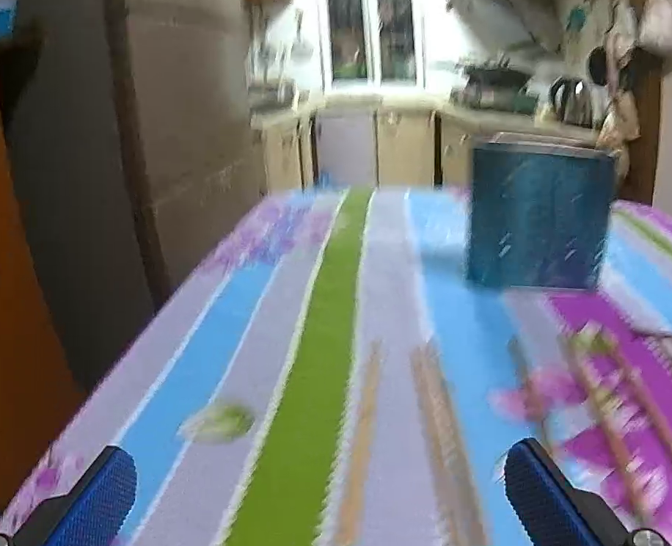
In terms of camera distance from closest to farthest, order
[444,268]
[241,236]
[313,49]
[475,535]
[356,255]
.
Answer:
[475,535] → [444,268] → [356,255] → [241,236] → [313,49]

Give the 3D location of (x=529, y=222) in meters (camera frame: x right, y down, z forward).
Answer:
(0.178, -0.050, 0.389)

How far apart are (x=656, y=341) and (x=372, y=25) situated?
11.592ft

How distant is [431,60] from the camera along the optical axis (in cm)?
322.6

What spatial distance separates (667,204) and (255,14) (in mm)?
3010

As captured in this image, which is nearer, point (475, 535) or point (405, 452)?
point (475, 535)

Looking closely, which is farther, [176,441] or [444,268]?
[444,268]

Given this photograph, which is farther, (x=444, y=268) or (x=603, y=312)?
(x=444, y=268)

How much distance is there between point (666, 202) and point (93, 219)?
1719 millimetres

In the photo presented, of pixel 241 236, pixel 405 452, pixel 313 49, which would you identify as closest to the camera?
pixel 405 452

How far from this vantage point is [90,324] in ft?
2.887

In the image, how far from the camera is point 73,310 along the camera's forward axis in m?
0.873

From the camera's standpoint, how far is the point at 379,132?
9.750 feet

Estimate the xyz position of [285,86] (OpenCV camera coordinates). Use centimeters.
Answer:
(-34.7, -132.4, 299.1)

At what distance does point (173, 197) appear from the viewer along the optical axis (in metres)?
0.825

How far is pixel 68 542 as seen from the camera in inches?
2.58

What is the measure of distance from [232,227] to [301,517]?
0.936 metres

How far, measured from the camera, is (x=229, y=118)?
106.0cm

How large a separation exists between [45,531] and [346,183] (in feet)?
10.385

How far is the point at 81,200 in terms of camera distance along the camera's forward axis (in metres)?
0.771

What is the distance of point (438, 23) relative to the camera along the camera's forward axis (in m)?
3.073

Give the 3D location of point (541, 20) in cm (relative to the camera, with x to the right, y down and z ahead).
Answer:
(103.3, -130.7, 184.9)

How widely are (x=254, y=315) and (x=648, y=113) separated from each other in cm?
152.9
